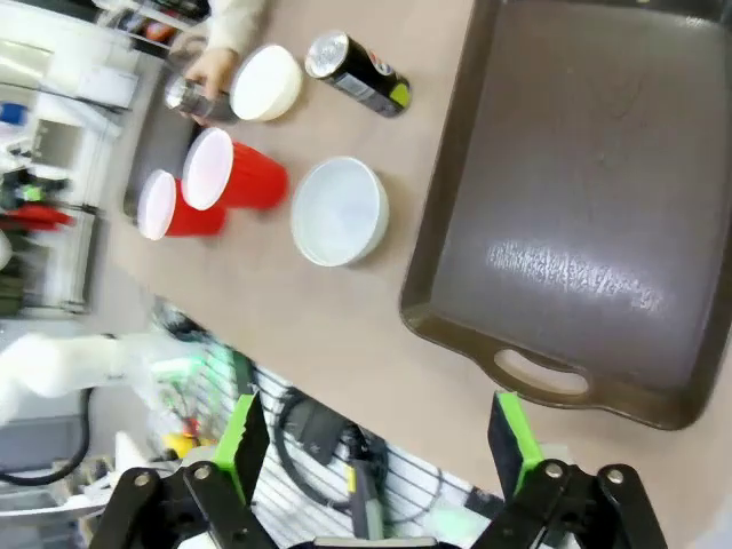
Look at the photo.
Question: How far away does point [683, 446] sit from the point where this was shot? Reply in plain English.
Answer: The camera is separated from point [683, 446] by 10.0in.

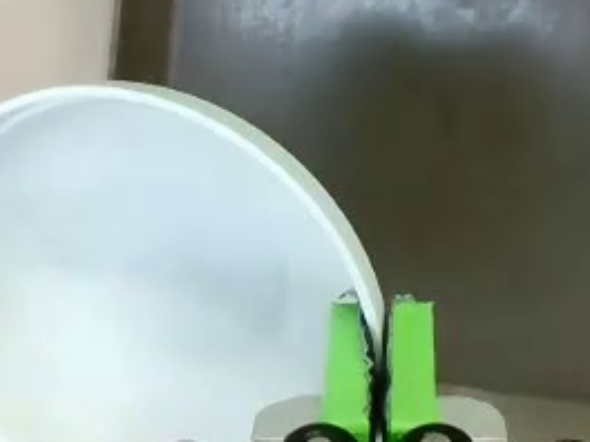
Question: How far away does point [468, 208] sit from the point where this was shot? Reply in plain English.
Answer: The camera is separated from point [468, 208] by 13.5in.

